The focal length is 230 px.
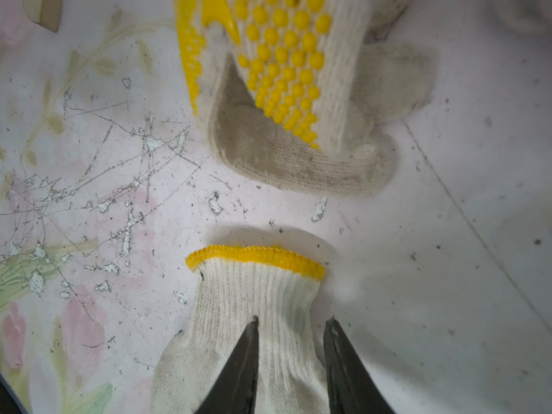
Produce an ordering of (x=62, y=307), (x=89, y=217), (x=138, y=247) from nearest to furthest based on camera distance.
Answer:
(x=138, y=247) → (x=89, y=217) → (x=62, y=307)

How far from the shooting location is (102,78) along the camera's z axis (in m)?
0.182

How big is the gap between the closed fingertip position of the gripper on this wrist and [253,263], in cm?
3.4

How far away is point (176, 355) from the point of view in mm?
138

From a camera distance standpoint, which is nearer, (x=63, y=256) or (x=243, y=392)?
(x=243, y=392)

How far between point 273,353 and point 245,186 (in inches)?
3.19

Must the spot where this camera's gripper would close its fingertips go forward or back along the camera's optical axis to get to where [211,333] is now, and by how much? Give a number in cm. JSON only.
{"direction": "forward", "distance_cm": 3.1}

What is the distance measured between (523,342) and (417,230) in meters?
0.051

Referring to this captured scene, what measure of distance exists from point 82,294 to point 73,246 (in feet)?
0.126

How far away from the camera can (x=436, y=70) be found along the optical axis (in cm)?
9.0

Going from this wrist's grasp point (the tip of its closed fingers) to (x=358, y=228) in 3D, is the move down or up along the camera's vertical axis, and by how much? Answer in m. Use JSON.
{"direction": "up", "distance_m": 0.040}

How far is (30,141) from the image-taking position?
9.11 inches

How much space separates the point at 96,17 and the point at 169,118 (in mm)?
110

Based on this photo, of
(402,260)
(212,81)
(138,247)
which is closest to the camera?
(212,81)

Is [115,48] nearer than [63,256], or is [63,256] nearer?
[115,48]

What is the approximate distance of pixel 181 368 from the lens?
0.140 m

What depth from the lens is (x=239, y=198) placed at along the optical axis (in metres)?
0.133

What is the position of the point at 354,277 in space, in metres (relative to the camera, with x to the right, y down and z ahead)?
(0.037, 0.031, 0.108)

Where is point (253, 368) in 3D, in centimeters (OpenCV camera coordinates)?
(-0.8, 5.2, 8.2)

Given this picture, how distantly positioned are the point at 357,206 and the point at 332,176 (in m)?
0.018

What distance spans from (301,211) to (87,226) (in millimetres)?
184

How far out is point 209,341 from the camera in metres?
0.128

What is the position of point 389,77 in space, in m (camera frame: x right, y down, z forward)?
(0.048, -0.050, 0.093)

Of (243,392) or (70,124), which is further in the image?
(70,124)

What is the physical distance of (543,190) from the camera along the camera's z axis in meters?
0.077

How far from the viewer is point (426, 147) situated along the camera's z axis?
9.3 cm

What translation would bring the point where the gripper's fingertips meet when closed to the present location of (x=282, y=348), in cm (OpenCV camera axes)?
(-0.3, 1.5, 1.7)
